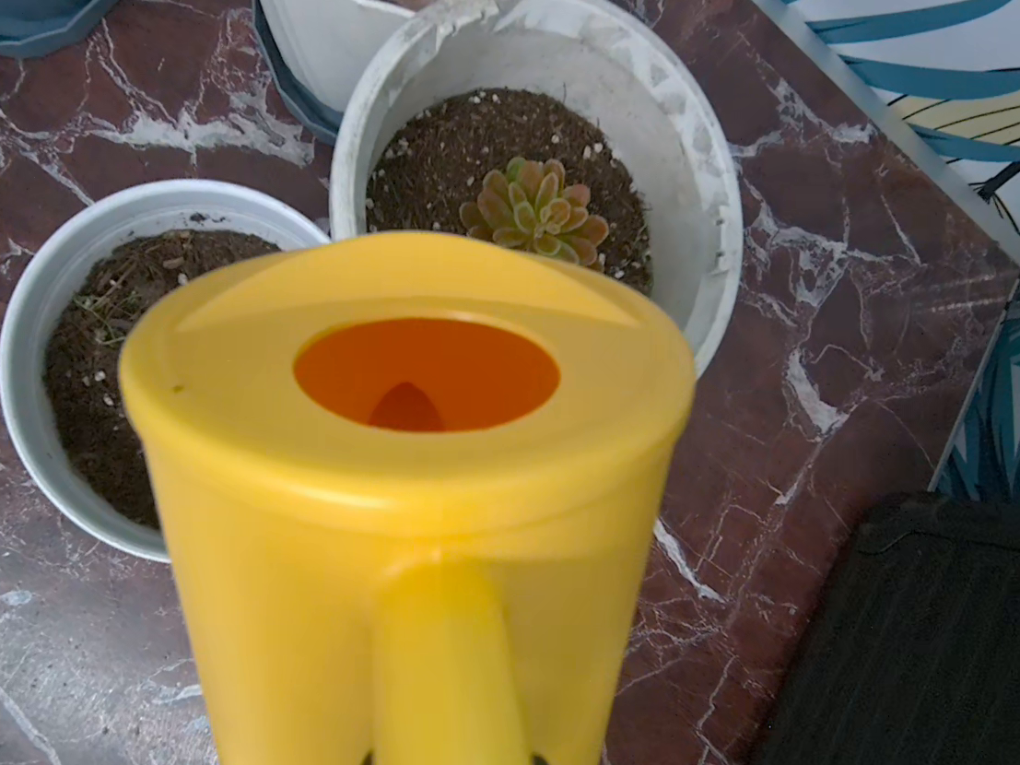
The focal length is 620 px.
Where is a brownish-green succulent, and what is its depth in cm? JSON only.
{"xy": [537, 207], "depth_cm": 26.1}
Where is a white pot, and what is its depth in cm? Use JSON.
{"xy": [691, 110], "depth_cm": 25.4}
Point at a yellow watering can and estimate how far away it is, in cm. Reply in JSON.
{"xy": [411, 501], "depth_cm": 7.0}
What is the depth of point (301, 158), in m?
0.349
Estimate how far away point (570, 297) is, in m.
0.117
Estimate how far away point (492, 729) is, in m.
0.061
